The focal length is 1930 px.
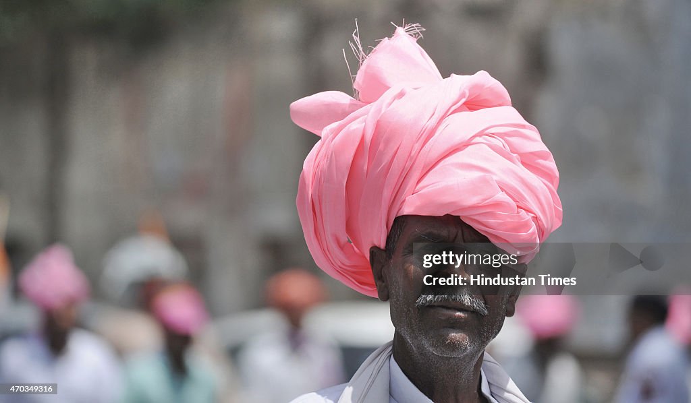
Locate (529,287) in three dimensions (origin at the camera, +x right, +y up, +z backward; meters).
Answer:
(0.51, -0.24, -5.36)

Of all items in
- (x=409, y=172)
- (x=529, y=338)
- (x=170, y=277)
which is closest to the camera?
(x=409, y=172)

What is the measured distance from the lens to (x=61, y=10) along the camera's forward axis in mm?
27331

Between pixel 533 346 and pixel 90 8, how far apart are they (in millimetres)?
13943

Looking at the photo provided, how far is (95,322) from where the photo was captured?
717 inches

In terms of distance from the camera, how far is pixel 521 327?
1649 cm

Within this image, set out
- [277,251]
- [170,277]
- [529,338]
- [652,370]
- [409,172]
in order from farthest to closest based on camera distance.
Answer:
[277,251] > [170,277] > [529,338] > [652,370] > [409,172]

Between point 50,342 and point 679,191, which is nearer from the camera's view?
point 50,342

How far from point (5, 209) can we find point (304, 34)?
4.70 metres

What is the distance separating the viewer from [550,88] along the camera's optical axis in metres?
23.5

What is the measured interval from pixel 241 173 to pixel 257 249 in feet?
3.77

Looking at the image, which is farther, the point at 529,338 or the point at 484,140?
the point at 529,338

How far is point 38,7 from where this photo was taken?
2728cm

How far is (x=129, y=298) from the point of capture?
1955 cm

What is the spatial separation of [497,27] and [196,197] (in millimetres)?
4849

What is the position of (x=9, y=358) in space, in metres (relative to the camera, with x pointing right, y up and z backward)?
(-2.30, -1.07, -13.19)

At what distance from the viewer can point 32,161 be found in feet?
90.7

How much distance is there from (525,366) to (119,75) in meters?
14.1

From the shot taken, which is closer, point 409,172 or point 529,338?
point 409,172

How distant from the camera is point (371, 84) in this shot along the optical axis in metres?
5.41

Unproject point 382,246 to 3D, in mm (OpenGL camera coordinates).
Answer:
(98, -120, -5168)

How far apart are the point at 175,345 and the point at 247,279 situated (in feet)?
38.6

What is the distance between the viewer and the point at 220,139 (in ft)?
85.8
